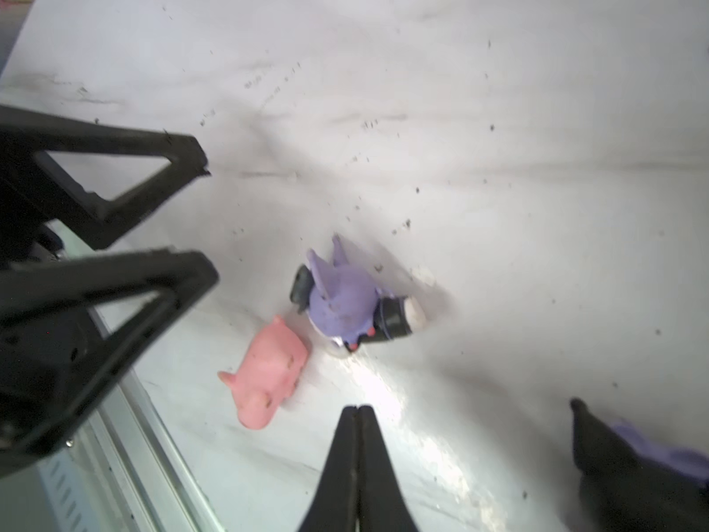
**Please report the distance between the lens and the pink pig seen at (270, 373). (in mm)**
143 mm

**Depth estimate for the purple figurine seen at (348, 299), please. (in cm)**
12.5 cm

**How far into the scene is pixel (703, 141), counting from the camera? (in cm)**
10.9 cm

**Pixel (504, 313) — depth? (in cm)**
13.1 cm

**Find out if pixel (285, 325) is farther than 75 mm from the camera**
yep

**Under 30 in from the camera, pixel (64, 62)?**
yep

